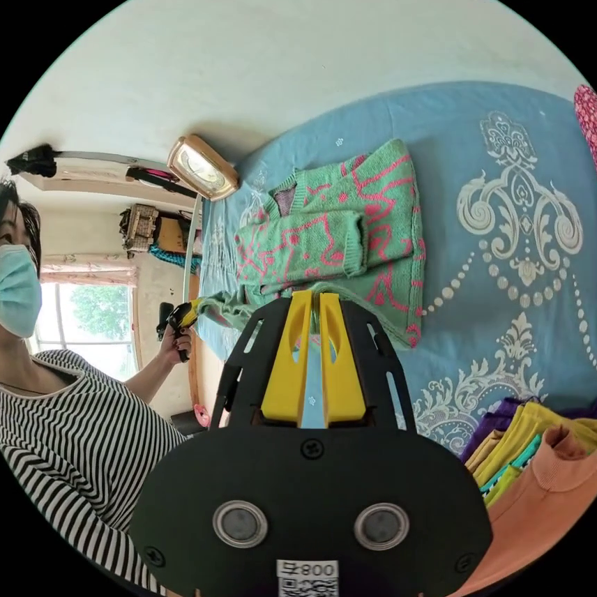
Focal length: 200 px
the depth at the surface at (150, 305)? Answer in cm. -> 235.9 cm
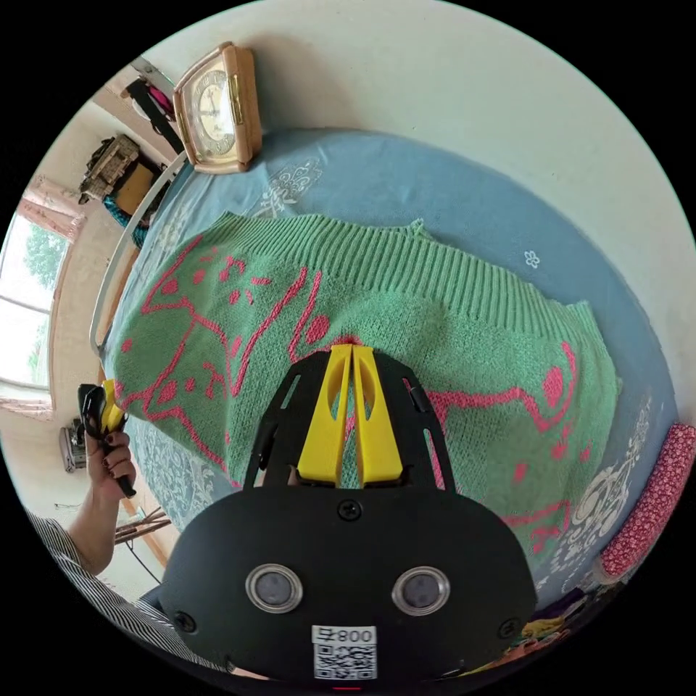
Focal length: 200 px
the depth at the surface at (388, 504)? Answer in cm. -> 4.5 cm
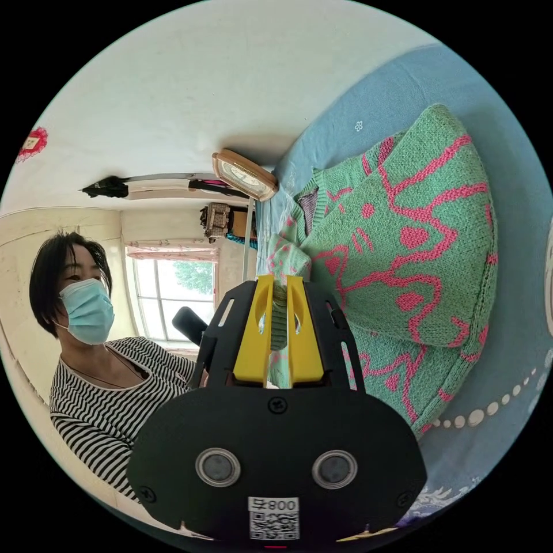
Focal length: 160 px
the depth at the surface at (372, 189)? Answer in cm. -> 15.4 cm
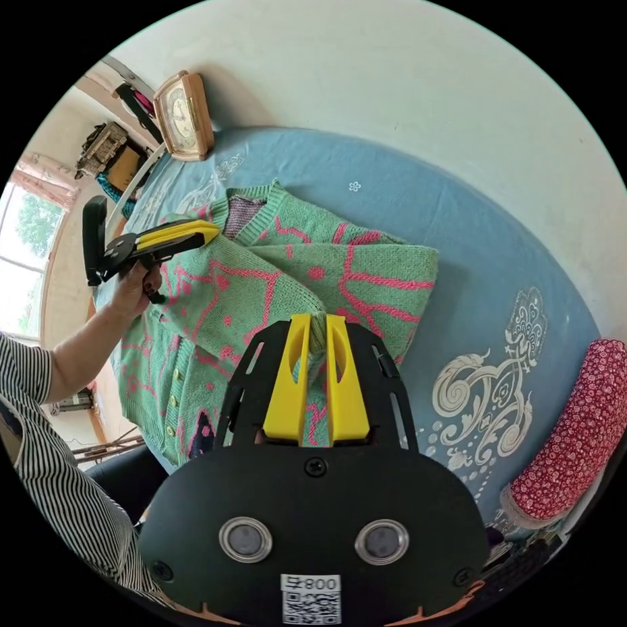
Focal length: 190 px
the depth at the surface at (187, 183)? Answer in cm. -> 42.2 cm
